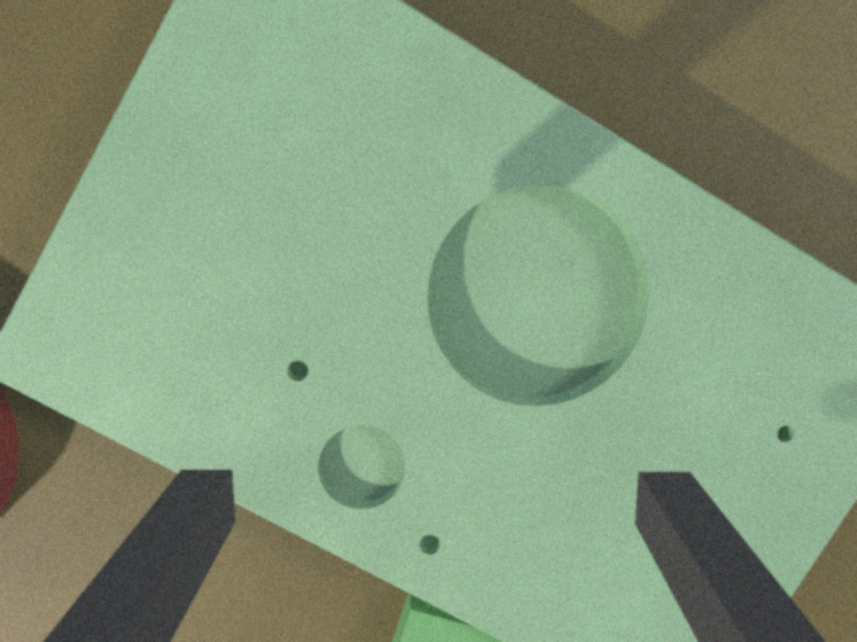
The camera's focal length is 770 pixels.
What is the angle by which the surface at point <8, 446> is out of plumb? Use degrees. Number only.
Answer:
0
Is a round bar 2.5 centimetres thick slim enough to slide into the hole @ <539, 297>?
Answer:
yep
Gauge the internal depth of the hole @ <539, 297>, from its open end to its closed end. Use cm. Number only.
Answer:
0.8
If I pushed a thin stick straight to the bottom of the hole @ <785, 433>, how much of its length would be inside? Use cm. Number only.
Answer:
0.5
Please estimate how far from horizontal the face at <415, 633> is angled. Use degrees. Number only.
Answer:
0
